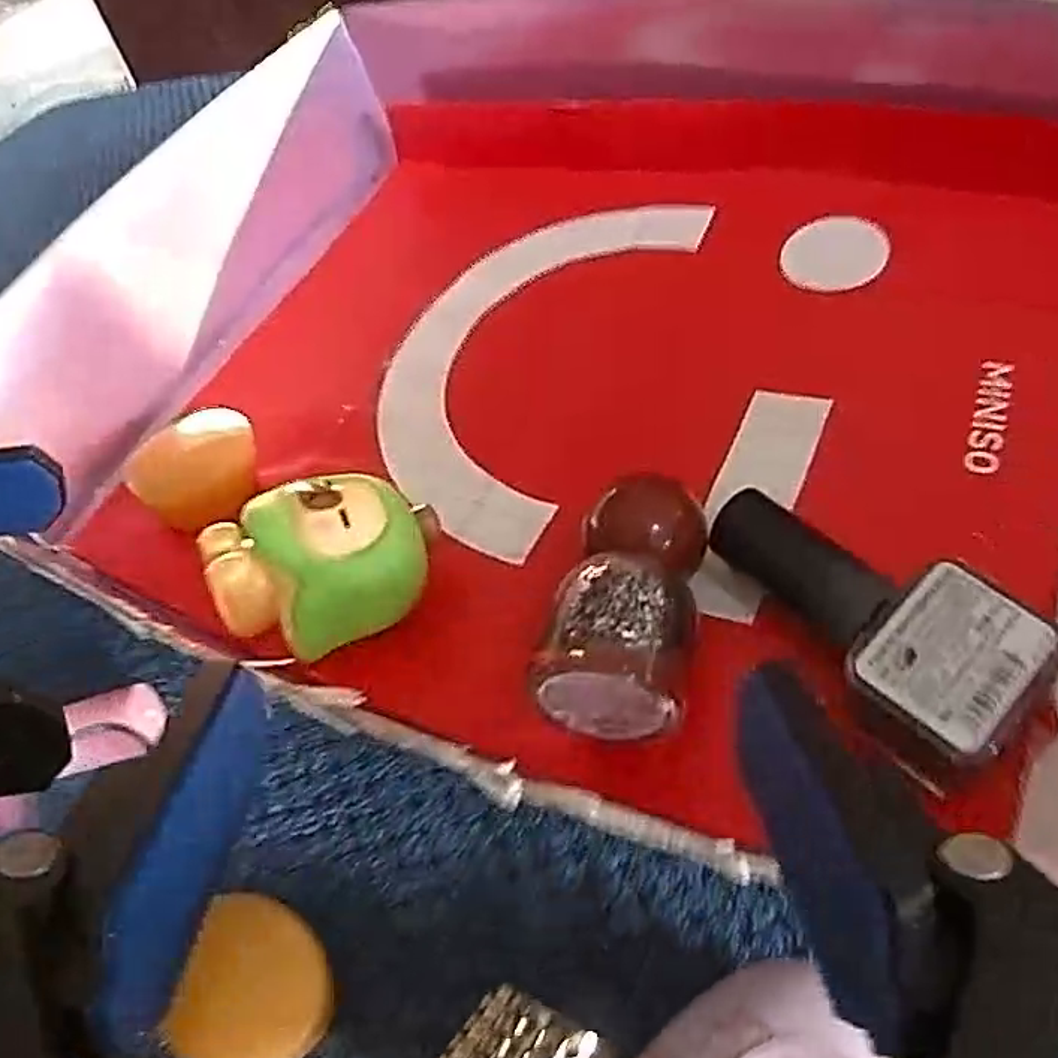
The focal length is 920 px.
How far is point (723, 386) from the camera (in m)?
0.231
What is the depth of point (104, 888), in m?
0.072
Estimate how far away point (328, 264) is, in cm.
32.4
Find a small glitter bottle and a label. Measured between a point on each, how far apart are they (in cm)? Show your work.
Small glitter bottle: pixel (606, 674), depth ≈ 15.7 cm
Label: pixel (955, 654), depth ≈ 14.3 cm
Offset in the image plane ≈ 6.1 cm
Depth offset = 15.7 − 14.3 = 1.4 cm
Total distance = √(offset in the image plane² + depth offset²) = √(6.1² + 1.4²) = 6.3 cm
